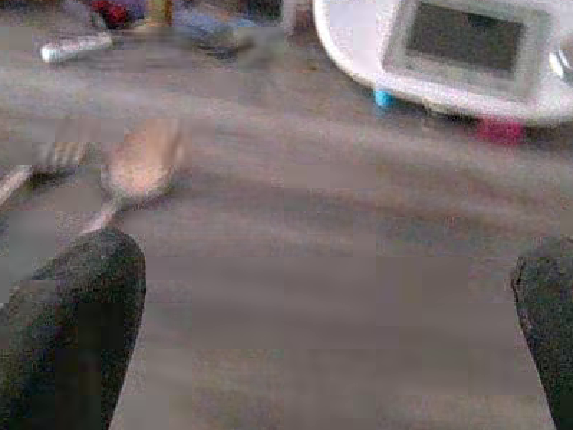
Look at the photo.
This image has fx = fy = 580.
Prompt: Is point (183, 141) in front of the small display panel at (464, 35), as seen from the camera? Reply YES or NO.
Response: YES

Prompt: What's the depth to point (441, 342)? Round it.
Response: 23 centimetres

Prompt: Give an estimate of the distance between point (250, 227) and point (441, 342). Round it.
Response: 10 centimetres

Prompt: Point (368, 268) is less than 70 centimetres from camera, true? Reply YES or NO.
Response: YES

